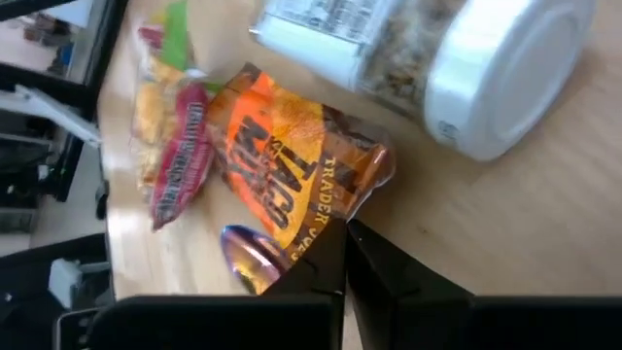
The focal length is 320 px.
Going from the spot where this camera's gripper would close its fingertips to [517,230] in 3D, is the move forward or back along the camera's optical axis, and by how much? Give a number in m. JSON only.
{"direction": "back", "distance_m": 0.018}

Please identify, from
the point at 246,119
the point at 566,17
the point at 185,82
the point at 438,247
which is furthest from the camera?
the point at 185,82

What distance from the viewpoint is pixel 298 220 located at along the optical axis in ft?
0.405

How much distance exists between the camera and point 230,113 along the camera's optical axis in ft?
0.507

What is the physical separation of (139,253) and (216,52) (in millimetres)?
215

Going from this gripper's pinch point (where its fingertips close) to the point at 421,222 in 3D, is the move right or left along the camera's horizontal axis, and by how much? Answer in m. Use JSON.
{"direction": "right", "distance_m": 0.028}

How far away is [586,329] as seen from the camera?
3.5 cm

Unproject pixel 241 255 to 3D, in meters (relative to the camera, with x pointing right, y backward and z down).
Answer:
(-0.033, -0.148, 0.037)

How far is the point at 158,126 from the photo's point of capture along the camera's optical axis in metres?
0.190

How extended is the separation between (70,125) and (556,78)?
25.32 inches

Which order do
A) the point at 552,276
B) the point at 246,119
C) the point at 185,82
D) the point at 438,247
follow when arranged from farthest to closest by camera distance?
1. the point at 185,82
2. the point at 246,119
3. the point at 438,247
4. the point at 552,276

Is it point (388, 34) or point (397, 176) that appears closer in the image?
point (388, 34)

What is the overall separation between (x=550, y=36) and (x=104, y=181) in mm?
521

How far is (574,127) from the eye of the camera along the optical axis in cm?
8.5

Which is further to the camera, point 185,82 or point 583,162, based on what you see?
point 185,82

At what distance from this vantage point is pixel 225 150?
0.155m

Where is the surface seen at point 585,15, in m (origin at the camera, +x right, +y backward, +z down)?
(0.059, -0.068, -0.035)

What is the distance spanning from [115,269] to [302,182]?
1.174 feet

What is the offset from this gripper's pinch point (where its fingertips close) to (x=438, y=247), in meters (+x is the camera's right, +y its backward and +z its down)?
(0.032, 0.002, 0.005)

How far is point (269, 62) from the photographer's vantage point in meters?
0.193

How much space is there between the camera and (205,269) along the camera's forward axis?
219 mm

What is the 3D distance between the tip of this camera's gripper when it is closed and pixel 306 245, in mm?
19

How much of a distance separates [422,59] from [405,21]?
0.038 feet

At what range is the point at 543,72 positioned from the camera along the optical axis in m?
0.071

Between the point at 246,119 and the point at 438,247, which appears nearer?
the point at 438,247

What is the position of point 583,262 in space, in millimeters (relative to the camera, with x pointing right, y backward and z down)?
(70, -80, 22)

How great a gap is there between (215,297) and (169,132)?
0.572 ft
